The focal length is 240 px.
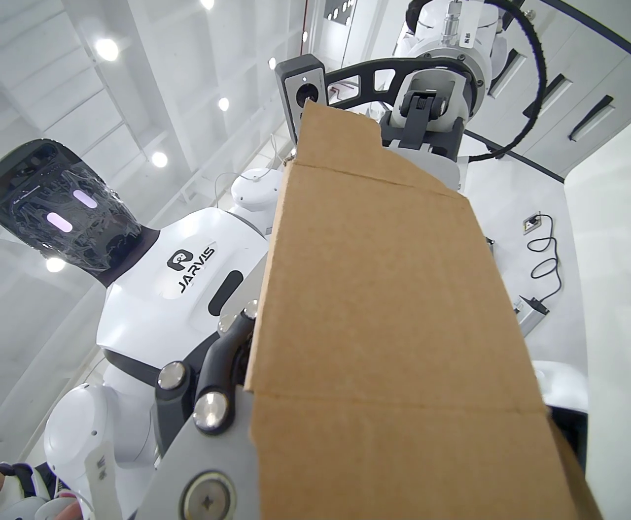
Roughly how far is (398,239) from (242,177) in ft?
1.553

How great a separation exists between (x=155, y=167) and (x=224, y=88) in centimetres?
202.8

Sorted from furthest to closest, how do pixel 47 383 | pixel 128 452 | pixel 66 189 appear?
pixel 47 383 > pixel 66 189 > pixel 128 452

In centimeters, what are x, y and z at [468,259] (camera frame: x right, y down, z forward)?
(5.2, 0.2, 7.2)

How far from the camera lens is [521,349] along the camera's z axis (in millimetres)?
60

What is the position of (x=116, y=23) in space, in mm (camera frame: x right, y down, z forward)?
(-2630, -3273, 3036)

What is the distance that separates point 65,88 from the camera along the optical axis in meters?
2.975

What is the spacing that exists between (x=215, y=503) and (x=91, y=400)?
383 mm

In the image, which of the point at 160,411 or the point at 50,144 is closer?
the point at 160,411

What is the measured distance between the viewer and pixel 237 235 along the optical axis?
37.2cm

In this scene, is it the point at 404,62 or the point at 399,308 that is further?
the point at 404,62

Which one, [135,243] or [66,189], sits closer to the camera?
[66,189]

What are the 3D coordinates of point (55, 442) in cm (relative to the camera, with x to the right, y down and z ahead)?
(-31.4, 24.0, 27.3)

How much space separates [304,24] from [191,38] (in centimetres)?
332.3

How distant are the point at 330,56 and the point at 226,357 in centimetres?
769.5

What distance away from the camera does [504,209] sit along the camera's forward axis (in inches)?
65.71

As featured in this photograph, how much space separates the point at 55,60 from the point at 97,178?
4421 millimetres

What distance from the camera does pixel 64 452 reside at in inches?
10.43

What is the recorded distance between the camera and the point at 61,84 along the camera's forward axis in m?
2.919

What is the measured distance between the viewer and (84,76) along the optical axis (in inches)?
121.25

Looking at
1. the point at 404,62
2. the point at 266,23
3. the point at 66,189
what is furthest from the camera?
the point at 266,23

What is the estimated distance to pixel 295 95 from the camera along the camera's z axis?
0.596 ft

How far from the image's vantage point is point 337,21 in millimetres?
5211
